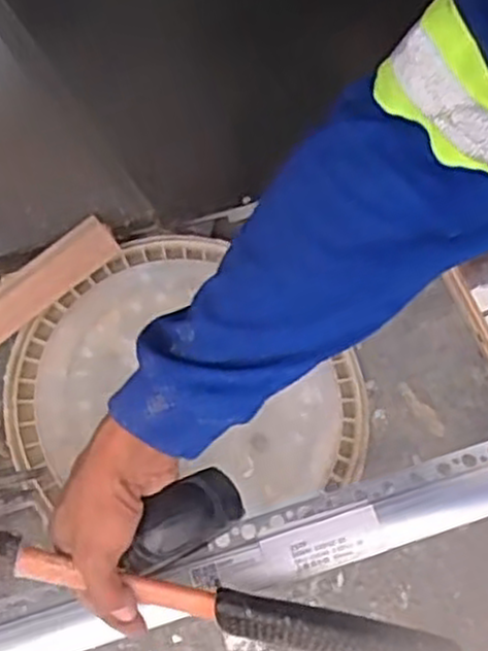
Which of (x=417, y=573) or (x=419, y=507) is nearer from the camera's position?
(x=419, y=507)

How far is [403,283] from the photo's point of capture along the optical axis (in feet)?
1.256

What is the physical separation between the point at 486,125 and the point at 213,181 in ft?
1.182

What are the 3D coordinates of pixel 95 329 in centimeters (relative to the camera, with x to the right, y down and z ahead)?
(-12.2, 0.3, 65.2)

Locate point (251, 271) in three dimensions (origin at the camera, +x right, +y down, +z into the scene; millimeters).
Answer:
(3, -26, 389)

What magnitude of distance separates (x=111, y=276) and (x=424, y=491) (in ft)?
1.012

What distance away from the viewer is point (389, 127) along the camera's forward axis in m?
0.342

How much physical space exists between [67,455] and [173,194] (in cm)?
22.4

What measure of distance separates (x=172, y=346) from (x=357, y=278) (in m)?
0.103

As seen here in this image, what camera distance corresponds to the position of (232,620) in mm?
474

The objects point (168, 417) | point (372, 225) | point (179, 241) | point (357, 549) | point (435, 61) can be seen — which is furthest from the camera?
point (179, 241)

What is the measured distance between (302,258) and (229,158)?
294 mm

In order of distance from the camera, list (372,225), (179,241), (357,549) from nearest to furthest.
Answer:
(372,225), (357,549), (179,241)

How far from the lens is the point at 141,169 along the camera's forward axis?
2.022ft

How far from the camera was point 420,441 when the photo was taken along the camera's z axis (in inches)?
27.30

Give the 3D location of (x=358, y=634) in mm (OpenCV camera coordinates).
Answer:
(70, 188, 481)

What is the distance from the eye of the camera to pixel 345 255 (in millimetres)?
370

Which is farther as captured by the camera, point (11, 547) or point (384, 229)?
point (11, 547)

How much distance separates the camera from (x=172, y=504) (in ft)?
1.504

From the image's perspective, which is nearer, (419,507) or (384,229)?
(384,229)

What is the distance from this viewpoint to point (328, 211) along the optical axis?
0.364m

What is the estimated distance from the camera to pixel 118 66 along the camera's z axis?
587mm

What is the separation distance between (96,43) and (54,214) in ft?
0.440
